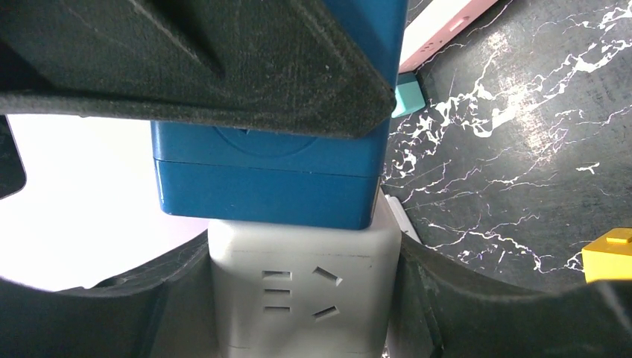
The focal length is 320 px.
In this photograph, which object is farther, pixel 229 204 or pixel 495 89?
pixel 495 89

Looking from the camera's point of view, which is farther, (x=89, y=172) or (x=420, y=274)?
(x=89, y=172)

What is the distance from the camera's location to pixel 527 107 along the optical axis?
29.3 centimetres

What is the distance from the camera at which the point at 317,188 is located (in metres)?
0.083

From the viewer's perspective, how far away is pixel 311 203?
0.085 m

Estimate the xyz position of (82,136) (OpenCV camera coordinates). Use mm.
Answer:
(-447, -89, 626)

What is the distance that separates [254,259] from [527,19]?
12.66 inches

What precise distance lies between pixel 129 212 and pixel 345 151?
66.5cm

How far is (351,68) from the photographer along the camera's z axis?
62 mm

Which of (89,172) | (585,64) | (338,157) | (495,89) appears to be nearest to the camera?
(338,157)

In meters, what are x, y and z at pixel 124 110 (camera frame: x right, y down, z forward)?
(-0.036, -0.014, 0.061)

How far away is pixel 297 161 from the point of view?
0.080m

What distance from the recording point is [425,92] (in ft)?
1.280

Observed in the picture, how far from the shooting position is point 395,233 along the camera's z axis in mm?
93

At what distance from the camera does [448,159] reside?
382 millimetres

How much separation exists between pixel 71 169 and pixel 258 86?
2.289 feet

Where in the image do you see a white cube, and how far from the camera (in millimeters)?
[298, 291], 96 millimeters

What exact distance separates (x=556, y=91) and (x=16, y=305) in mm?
350
